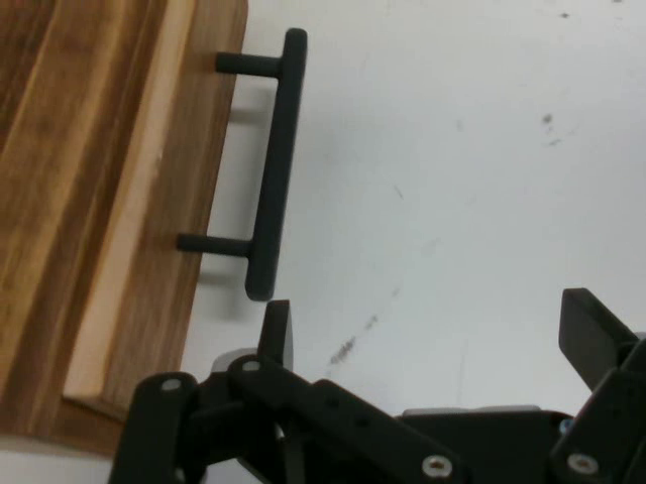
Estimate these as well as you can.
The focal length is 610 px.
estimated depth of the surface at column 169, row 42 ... 32.4 centimeters
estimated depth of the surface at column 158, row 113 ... 30.5 centimeters
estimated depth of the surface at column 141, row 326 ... 28.8 centimeters
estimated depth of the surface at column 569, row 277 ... 38.1 centimeters
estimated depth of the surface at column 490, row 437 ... 11.1 centimeters
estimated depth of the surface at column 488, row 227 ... 39.8 centimeters
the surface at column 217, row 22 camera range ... 38.4 centimeters
